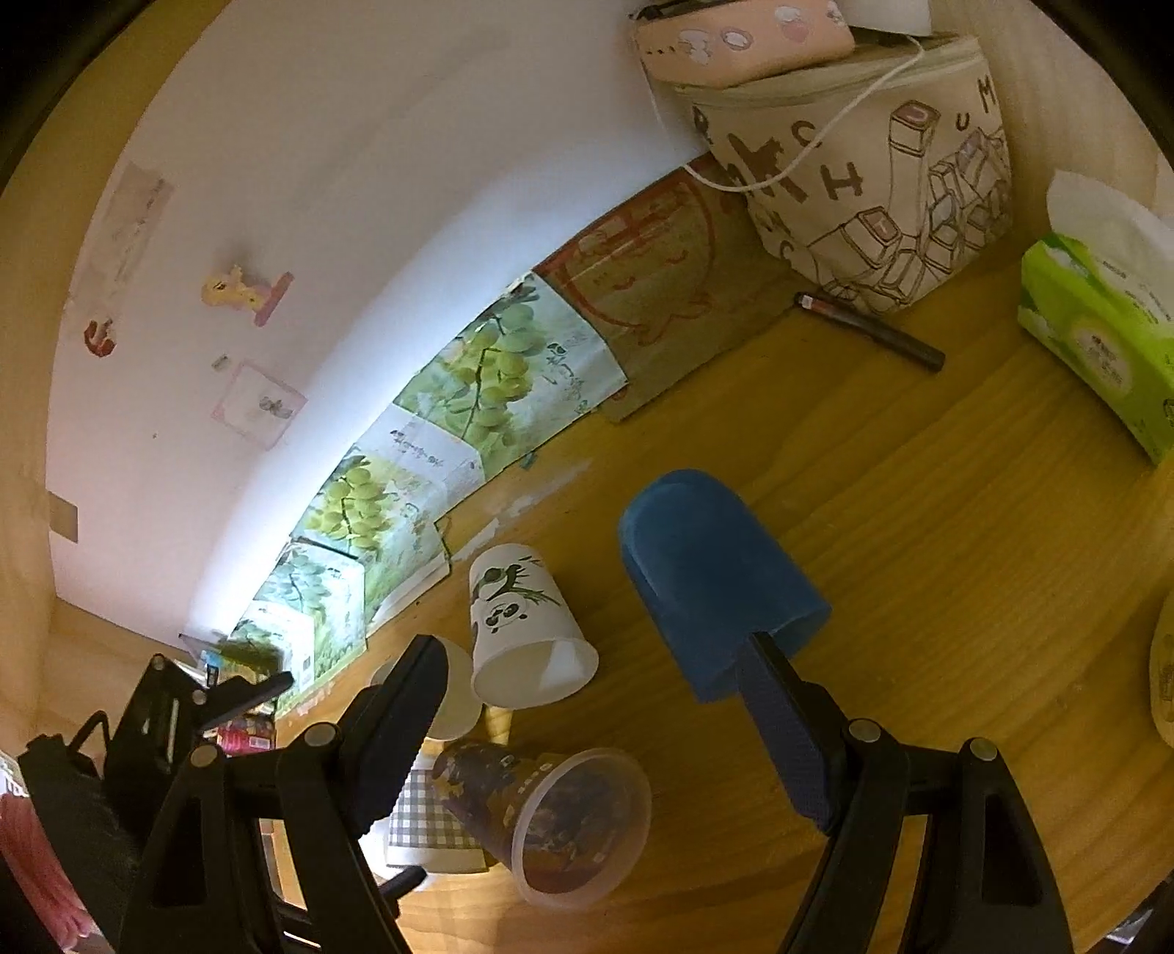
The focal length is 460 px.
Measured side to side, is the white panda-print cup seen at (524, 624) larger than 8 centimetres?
no

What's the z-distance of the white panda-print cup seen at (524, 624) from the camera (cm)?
around 22.8 centimetres

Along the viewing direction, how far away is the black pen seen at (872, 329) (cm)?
around 22.1 centimetres

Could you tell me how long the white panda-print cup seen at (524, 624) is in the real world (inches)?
around 3.9 inches

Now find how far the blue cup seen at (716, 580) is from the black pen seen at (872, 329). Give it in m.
around 0.190 metres

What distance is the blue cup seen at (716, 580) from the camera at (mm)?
around 180 millimetres

